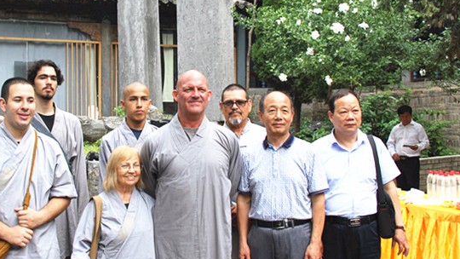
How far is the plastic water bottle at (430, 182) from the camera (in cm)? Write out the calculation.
Opposite edges: (430, 170), (429, 198)
Real size ~ 25.8 cm
Size in pixels = sqrt((430 - 429)**2 + (198 - 170)**2) = 28 px
Focal length ~ 530 px
Distance = focal length * real size / size in pixels = 530 * 25.8 / 28 = 488.4 cm
